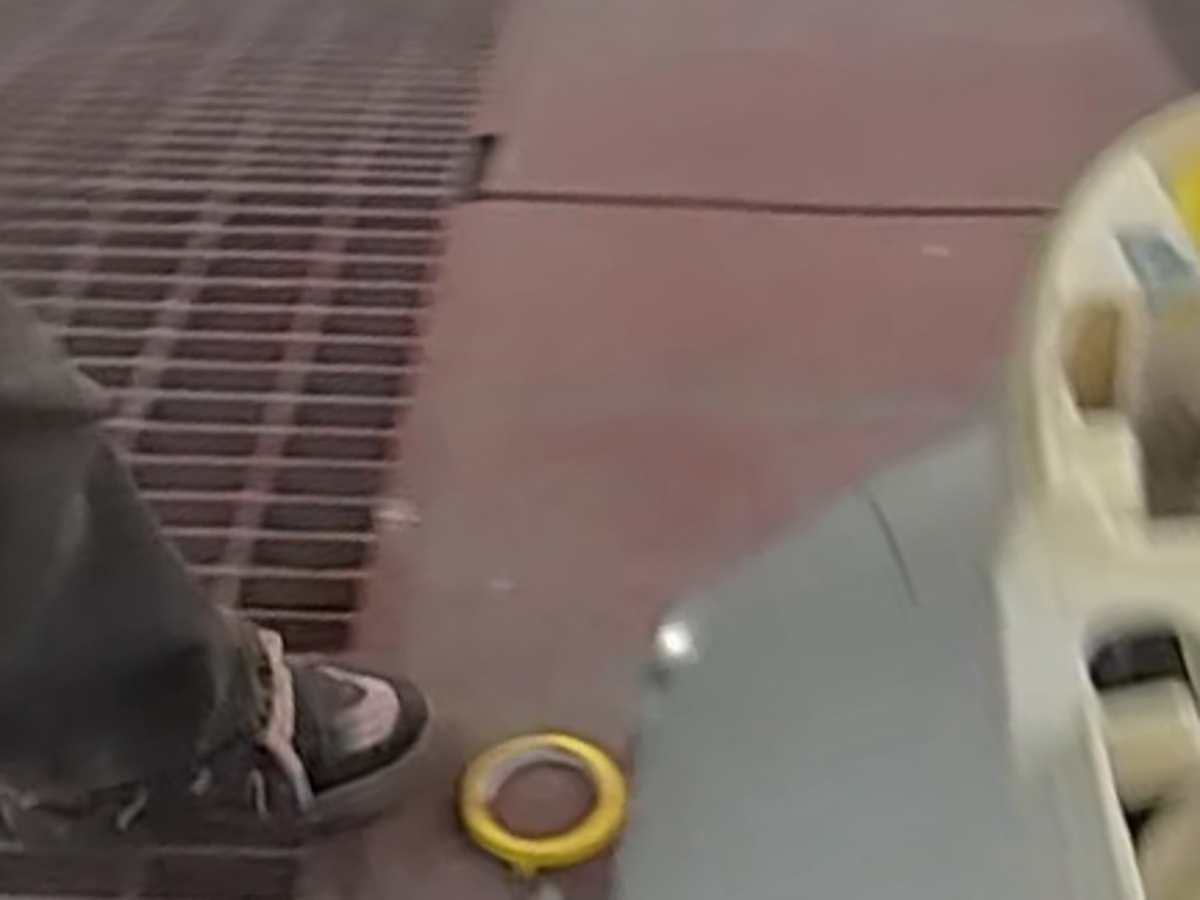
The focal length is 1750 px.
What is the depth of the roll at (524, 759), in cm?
107.2
